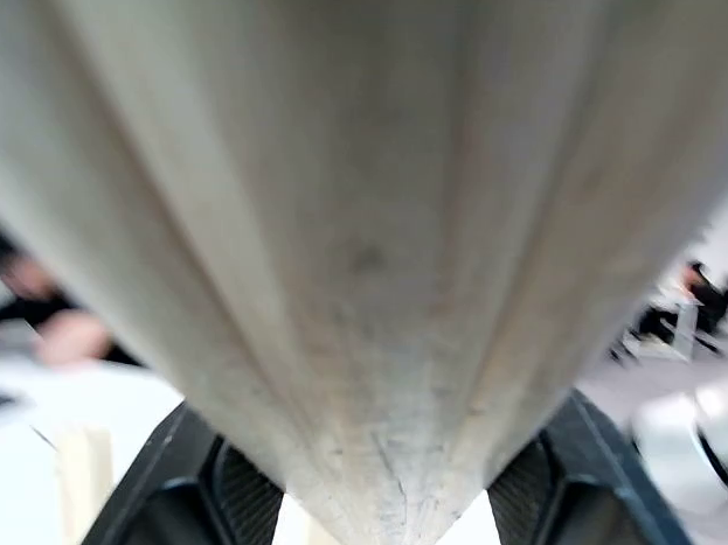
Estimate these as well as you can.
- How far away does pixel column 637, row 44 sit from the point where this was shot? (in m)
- 0.036 meters or so.
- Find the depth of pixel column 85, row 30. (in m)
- I'd estimate 0.037 meters.
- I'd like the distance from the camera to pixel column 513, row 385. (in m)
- Approximately 0.055 meters.
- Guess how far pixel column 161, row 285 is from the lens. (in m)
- It's 0.048 meters away.
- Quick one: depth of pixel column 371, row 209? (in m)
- 0.041 meters or so.
